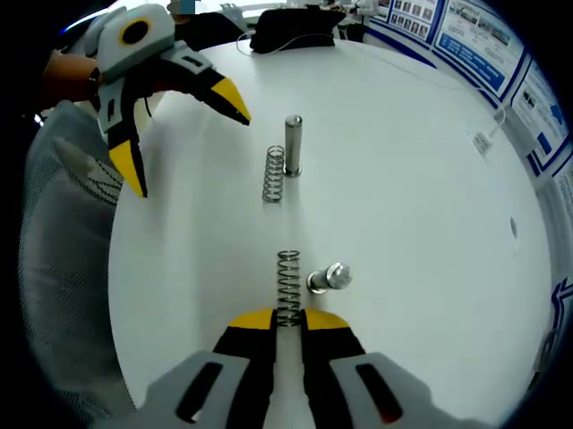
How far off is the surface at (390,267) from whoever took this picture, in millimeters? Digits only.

133

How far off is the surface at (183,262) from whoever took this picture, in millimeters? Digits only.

132

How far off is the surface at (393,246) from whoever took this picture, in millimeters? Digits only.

140

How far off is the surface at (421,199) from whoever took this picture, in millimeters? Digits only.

157

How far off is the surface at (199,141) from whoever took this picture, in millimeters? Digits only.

181

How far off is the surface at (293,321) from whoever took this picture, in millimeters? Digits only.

116

